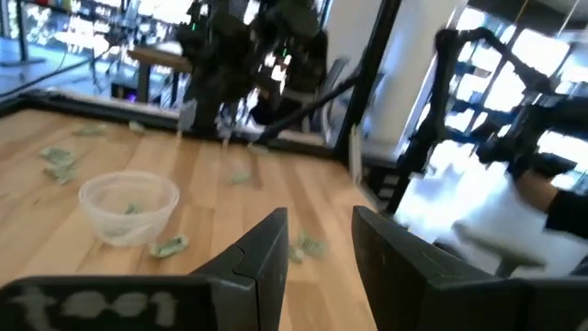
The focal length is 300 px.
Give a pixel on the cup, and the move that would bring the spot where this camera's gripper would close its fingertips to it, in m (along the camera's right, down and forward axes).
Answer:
(130,204), offset (-0.233, 0.028, 0.287)

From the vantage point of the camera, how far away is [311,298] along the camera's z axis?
34.9cm

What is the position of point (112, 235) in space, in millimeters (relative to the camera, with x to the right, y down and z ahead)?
(-203, 74, 326)

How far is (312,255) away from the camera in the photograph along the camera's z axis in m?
0.42

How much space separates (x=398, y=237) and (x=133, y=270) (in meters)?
0.33

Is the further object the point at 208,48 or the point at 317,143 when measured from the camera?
the point at 317,143

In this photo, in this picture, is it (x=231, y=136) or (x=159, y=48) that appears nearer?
(x=231, y=136)

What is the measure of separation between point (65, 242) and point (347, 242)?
1.224 feet

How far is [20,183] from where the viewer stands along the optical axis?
1.301ft

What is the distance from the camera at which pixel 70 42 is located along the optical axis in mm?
3594

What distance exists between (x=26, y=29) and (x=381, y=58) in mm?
4643

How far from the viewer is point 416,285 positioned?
62 millimetres

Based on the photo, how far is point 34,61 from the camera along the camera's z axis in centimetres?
364.1

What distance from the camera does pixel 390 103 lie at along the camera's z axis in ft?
13.05

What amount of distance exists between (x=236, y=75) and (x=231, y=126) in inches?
12.70

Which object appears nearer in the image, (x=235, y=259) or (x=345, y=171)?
(x=235, y=259)

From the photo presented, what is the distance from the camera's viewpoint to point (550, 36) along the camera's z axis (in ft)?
10.47

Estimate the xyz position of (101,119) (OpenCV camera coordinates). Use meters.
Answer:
(-0.436, -0.112, 0.660)
